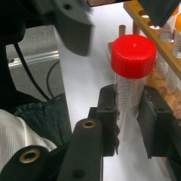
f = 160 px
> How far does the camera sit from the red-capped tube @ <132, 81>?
~66 millimetres.
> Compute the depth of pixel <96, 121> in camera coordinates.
~70 millimetres.
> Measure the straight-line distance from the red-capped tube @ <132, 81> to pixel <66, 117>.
~261 millimetres.
